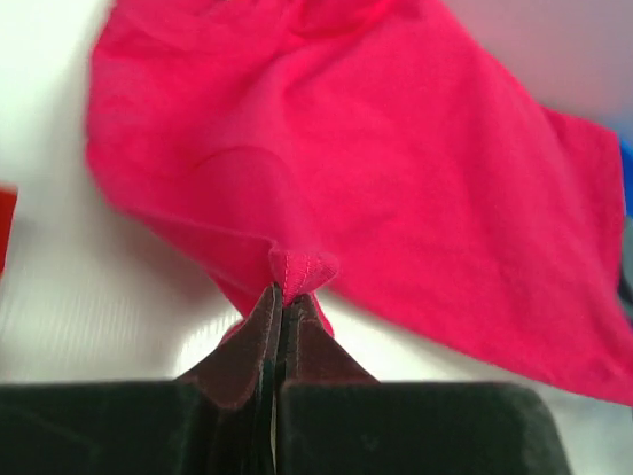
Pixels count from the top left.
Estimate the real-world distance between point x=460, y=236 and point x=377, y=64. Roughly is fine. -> approx 17 centimetres
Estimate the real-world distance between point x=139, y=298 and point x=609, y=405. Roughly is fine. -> approx 67 centimetres
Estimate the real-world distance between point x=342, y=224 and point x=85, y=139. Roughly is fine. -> approx 19 centimetres
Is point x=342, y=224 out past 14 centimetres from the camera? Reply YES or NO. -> YES
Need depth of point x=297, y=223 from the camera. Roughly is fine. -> Somewhere near 27 centimetres.
